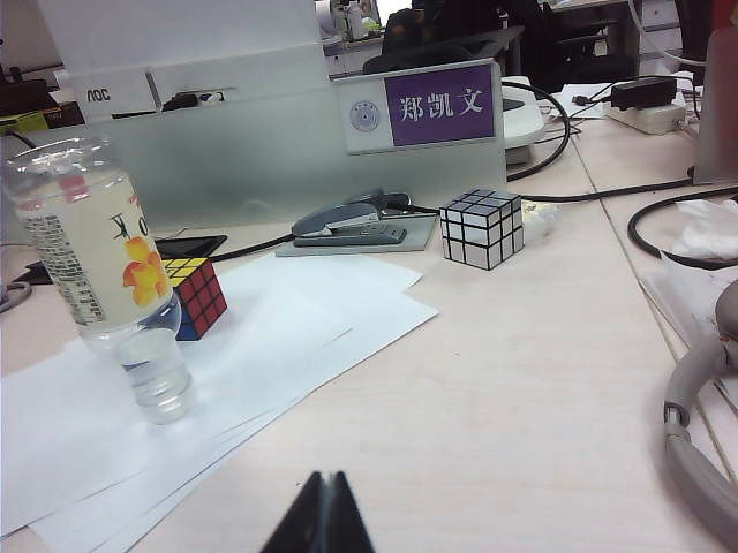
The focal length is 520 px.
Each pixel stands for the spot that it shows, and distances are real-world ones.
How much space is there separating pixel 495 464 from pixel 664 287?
22.0 cm

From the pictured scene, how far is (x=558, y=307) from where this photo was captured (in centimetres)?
42.9

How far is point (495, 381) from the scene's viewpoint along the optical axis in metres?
0.363

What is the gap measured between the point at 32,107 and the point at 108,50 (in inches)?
9.99

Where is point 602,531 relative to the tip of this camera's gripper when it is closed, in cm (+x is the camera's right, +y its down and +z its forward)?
(11.9, 8.8, 16.1)

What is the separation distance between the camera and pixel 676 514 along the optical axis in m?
0.257

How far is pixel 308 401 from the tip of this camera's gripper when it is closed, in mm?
292

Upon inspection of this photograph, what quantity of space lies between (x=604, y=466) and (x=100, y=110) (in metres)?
0.992

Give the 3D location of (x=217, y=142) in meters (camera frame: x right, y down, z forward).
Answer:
(-0.208, -0.174, 0.691)

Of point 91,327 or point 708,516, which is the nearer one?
point 708,516

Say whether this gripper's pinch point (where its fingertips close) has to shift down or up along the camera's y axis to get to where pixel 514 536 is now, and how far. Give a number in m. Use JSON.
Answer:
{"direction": "down", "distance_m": 0.093}

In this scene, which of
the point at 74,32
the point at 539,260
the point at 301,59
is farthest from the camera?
the point at 74,32

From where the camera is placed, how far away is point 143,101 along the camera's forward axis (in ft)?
2.906

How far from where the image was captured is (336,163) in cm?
66.7

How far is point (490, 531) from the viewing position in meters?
0.267

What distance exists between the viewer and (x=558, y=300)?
43.9 centimetres

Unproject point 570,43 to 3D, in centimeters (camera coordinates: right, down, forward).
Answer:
(112.3, -134.0, 304.5)

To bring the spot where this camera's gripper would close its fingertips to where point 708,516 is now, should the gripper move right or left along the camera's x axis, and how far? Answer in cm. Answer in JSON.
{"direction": "right", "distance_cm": 16.2}

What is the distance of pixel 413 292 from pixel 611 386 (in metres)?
0.199

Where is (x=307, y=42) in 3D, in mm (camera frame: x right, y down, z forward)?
(-95, -323, 729)

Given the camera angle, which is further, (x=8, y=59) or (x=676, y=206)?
(x=8, y=59)

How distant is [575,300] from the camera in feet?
1.426

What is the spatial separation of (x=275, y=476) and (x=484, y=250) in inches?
11.07

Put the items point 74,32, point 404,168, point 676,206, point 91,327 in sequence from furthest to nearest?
point 74,32 → point 404,168 → point 676,206 → point 91,327

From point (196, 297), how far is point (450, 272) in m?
0.240

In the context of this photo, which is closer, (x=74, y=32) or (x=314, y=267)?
(x=314, y=267)

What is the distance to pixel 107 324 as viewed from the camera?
0.329m
